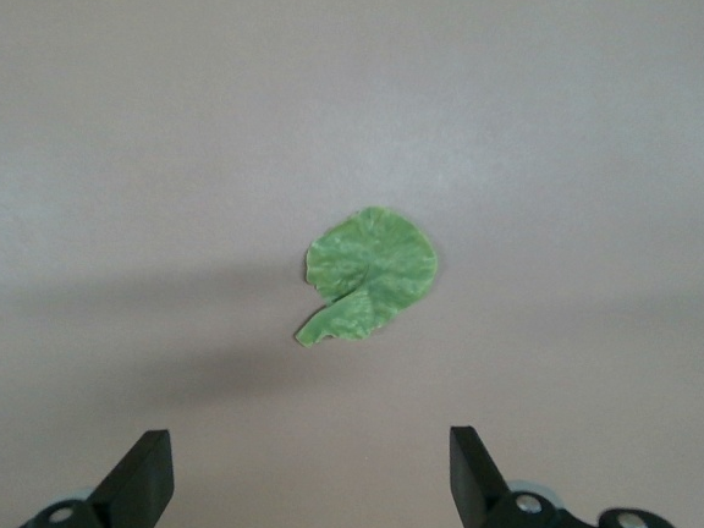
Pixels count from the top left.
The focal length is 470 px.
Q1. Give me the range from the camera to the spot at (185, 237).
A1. About 16.4 inches

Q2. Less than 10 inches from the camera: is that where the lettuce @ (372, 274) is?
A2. No

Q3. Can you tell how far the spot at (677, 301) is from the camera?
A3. About 17.8 inches

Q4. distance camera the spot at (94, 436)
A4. About 16.9 inches

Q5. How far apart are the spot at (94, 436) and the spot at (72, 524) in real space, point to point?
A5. About 15.3 inches

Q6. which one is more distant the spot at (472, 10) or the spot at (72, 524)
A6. The spot at (472, 10)

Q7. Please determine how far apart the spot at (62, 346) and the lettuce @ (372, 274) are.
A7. About 11.3 inches

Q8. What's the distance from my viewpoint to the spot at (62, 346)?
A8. About 16.5 inches

